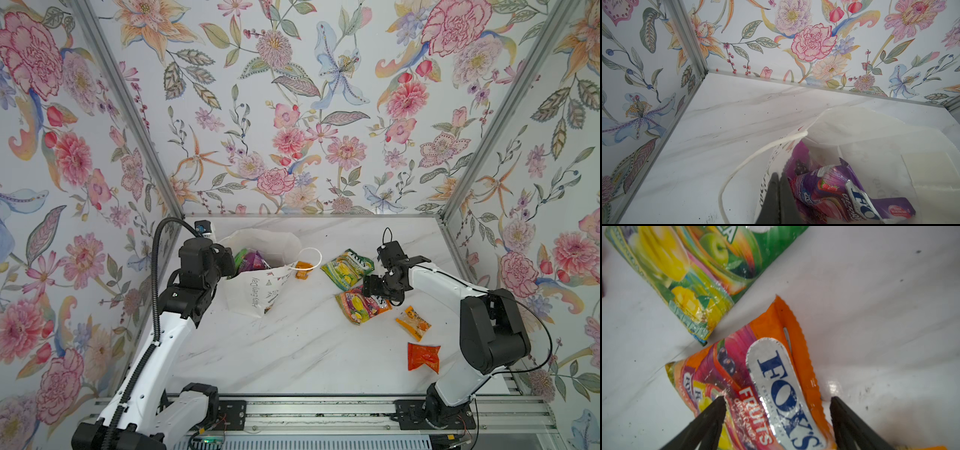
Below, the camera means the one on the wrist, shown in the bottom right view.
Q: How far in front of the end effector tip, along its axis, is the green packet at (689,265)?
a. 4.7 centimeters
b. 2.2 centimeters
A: a. 4.7 centimeters
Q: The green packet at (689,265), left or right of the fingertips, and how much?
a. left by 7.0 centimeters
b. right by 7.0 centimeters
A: a. left by 7.0 centimeters
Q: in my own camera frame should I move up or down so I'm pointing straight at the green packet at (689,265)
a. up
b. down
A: a. up
